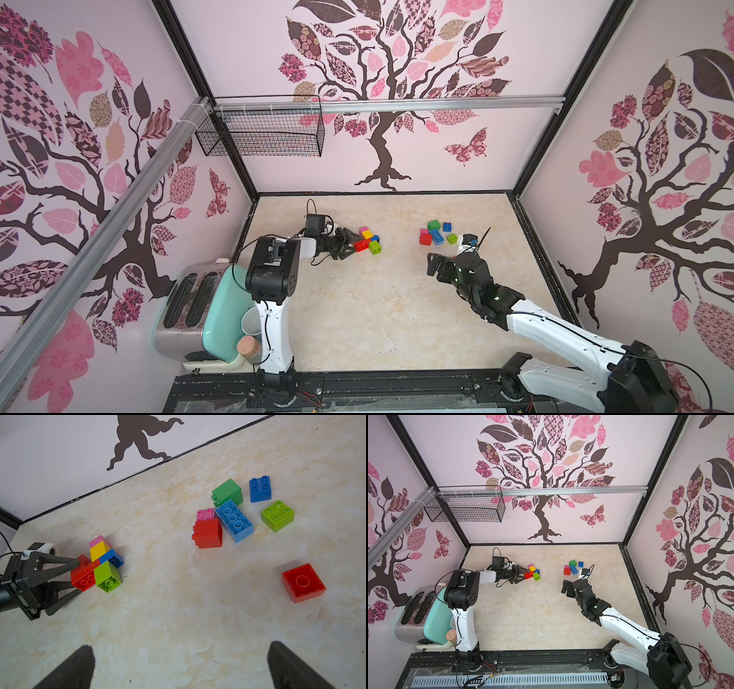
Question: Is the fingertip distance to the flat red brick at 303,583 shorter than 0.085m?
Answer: no

